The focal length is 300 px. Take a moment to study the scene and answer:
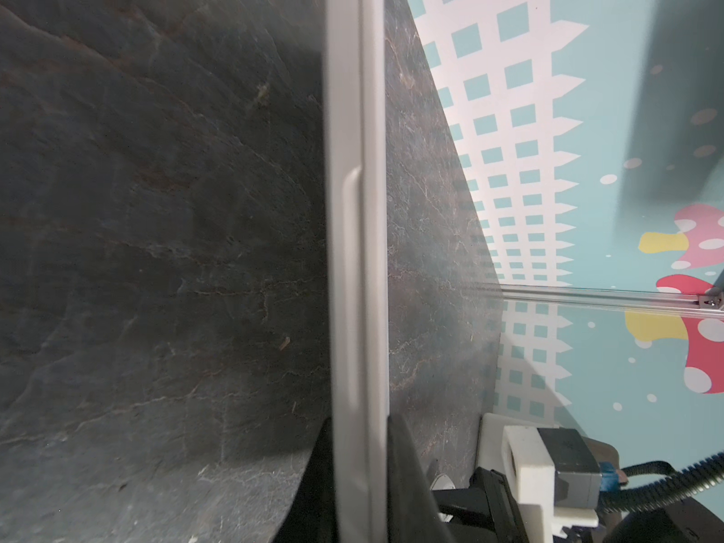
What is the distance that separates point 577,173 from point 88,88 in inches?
23.27

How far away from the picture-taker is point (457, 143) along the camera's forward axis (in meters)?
0.492

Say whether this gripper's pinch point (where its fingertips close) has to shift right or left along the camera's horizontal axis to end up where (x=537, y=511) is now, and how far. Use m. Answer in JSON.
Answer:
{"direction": "right", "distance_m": 0.108}

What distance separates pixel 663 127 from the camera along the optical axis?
1.274 ft

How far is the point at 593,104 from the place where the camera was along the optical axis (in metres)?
0.386

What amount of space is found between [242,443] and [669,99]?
54.8 cm

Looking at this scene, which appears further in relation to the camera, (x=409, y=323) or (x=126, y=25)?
(x=409, y=323)

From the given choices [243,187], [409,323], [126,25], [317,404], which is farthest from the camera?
[409,323]

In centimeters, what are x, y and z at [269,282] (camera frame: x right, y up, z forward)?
(-5.2, -0.6, 17.0)

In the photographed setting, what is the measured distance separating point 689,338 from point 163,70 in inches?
38.62

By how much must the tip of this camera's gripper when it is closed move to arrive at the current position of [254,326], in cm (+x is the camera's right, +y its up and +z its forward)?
(-5.7, 2.1, 6.6)

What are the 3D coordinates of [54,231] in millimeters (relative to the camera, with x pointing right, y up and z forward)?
(-100, 12, 98)

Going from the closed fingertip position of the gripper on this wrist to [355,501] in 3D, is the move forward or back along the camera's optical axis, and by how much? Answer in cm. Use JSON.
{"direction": "back", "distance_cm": 3.9}

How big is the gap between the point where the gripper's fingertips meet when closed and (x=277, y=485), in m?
0.118

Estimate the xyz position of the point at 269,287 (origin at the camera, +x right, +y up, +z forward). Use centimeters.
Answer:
(-5.2, -0.8, 16.9)

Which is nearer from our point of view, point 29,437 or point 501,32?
point 29,437

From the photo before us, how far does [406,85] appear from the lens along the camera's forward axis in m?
0.307

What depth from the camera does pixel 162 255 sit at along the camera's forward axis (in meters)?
0.125

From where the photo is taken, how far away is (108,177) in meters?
0.109

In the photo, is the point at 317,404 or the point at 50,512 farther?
the point at 317,404

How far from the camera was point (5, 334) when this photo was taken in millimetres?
90

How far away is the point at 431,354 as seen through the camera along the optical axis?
0.384 meters

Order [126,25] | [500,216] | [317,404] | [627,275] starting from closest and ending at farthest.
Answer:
1. [126,25]
2. [317,404]
3. [500,216]
4. [627,275]

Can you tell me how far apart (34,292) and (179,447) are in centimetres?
7.9

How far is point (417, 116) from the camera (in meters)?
0.333

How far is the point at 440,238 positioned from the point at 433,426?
0.231 m

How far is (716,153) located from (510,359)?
21.95 inches
